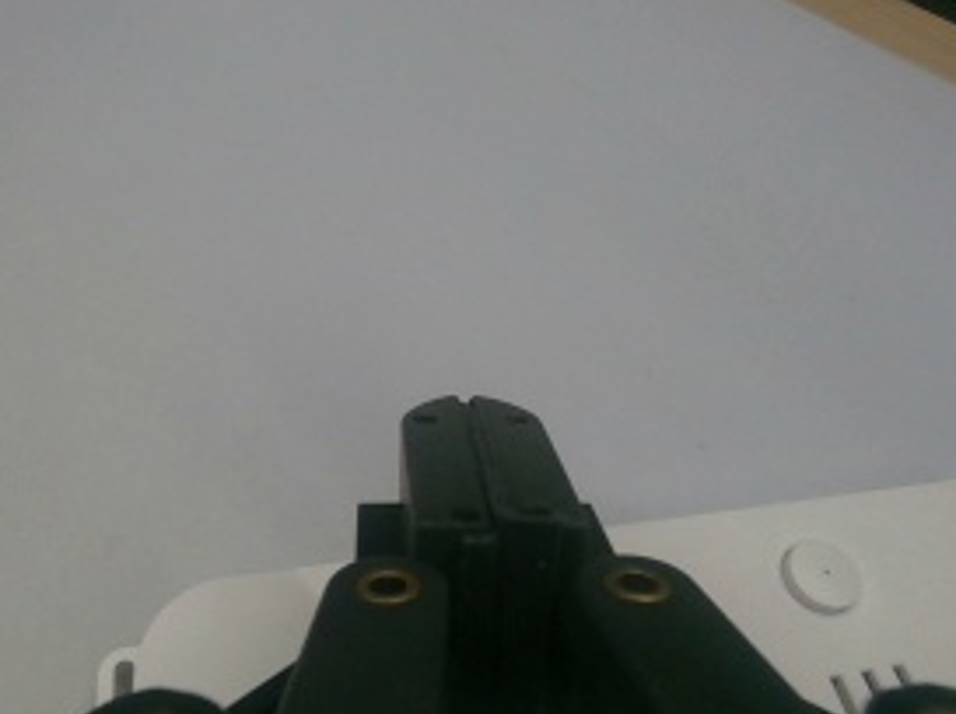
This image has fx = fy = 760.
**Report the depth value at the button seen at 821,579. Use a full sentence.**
The distance from the camera to the button seen at 821,579 is 15 cm.

